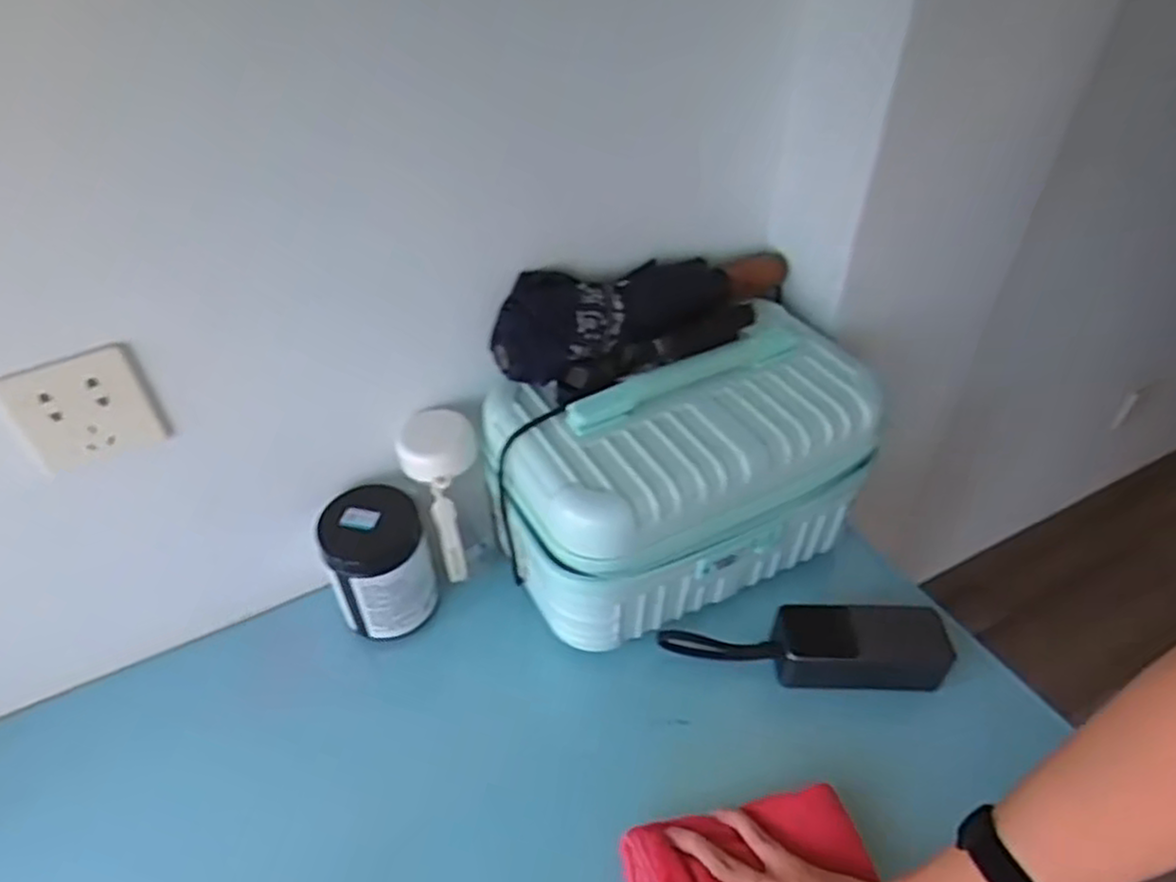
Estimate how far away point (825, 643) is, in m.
0.61
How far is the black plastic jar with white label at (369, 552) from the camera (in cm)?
68.5
